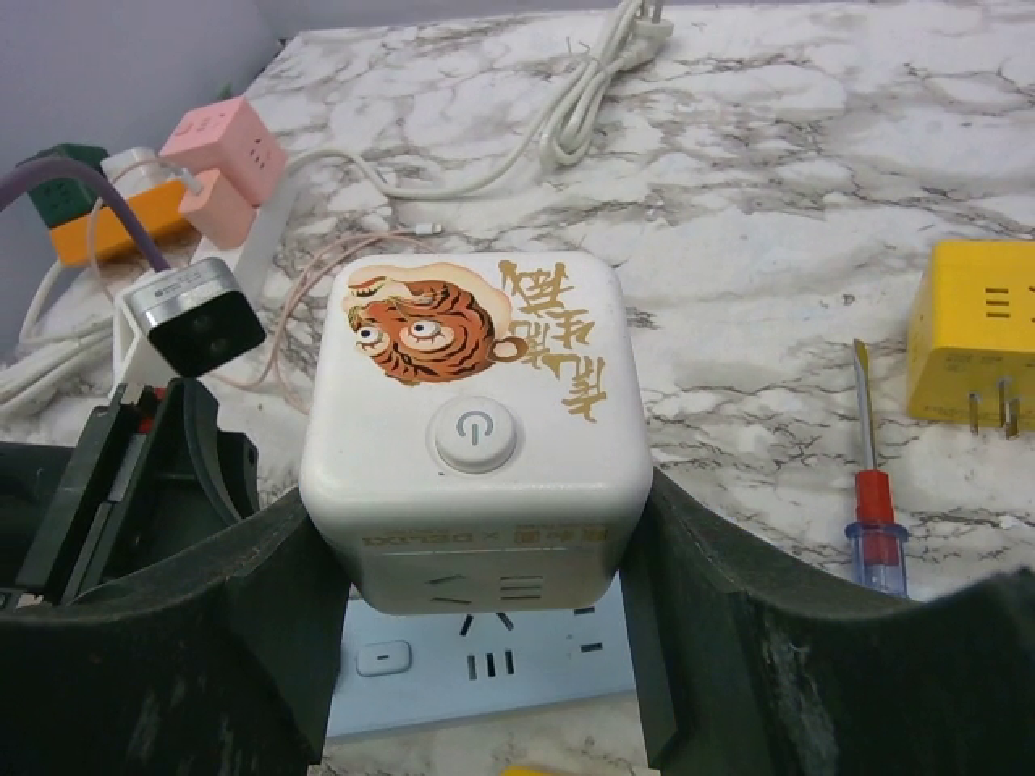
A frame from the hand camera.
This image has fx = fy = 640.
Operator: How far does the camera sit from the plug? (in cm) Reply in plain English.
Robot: Close to 10.4 cm.
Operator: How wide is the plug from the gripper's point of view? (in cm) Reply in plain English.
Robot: The plug: about 5.4 cm.
